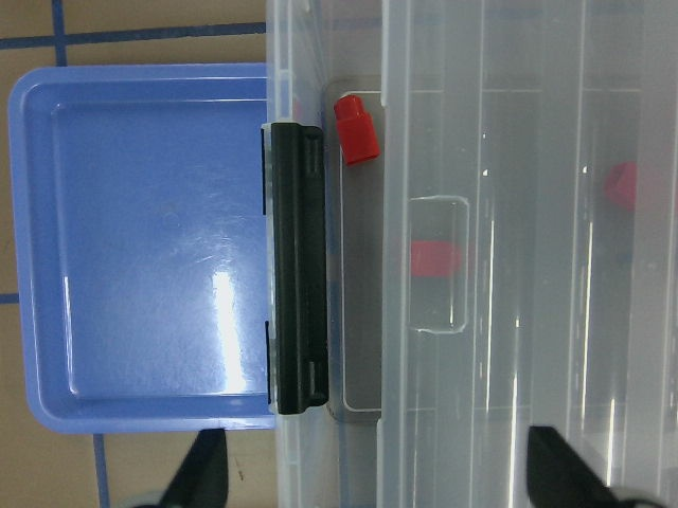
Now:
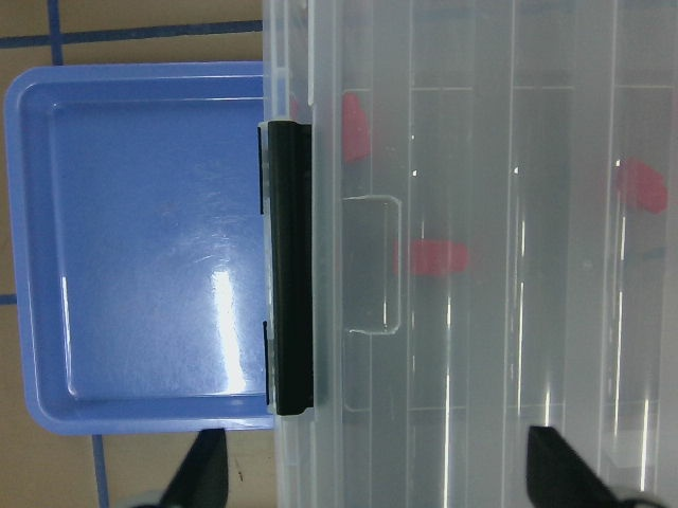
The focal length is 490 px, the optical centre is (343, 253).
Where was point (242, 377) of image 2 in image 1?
[242, 377]
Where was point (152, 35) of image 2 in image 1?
[155, 36]
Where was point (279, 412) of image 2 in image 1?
[280, 411]
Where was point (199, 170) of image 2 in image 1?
[201, 171]
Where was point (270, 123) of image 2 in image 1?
[273, 124]
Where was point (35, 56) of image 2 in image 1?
[39, 57]
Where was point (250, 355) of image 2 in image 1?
[251, 354]
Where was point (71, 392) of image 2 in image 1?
[72, 391]
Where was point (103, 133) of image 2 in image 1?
[106, 134]
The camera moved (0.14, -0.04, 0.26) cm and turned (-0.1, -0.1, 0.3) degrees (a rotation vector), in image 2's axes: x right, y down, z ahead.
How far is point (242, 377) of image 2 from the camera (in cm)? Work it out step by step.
In image 1: (242, 377)
Lens distortion: small
With the camera's turn undone = (242, 377) rotated by (0.1, 0.1, -0.3) degrees = (244, 377)
Parallax in x = 244 - 242 = 2 px, too small to triangulate
Depth by eye ~ 47.4 cm
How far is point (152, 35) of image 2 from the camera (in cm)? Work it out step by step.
In image 1: (155, 36)
Lens distortion: small
With the camera's turn undone = (155, 36) rotated by (0.1, 0.1, -0.3) degrees = (155, 36)
Parallax in x = 155 - 152 = 3 px, too small to triangulate
Depth by eye ~ 45.5 cm
